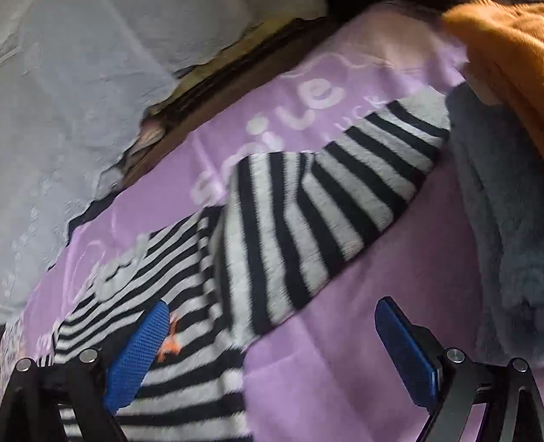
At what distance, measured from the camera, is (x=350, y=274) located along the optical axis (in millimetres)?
170

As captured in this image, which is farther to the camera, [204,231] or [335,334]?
[204,231]

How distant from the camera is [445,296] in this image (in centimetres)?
12.5

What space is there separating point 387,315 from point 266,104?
1.086 ft

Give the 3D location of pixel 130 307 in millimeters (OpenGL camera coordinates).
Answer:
(-177, -106, -284)

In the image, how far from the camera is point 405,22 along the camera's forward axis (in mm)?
279

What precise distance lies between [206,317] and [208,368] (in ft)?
0.146

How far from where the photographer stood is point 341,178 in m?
0.221

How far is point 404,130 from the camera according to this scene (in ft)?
0.708

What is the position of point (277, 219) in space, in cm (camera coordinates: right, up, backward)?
(0.4, 0.1, -21.5)

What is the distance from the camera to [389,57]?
0.902 ft

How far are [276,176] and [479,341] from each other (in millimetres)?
190

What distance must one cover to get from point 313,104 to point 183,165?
0.705ft

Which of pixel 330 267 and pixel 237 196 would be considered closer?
pixel 330 267

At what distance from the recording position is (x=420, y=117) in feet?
0.720

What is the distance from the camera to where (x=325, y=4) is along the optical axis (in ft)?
1.642

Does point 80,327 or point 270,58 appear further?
point 270,58

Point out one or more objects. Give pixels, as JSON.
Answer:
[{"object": "fluffy blue cloth", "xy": [521, 244]}]
